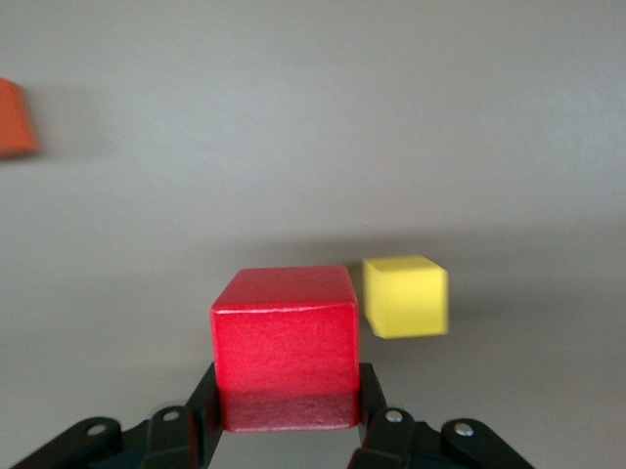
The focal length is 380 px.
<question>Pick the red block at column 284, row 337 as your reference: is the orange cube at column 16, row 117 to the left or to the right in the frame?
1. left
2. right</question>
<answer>1. left</answer>
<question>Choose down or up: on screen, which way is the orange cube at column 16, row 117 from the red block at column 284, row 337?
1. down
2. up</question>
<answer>2. up</answer>
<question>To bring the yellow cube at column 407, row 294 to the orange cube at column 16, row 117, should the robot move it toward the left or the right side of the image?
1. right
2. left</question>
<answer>2. left</answer>
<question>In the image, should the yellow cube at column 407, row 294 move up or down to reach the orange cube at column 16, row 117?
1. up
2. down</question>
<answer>1. up</answer>
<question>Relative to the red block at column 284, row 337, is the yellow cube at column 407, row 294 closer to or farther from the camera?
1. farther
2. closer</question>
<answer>1. farther</answer>
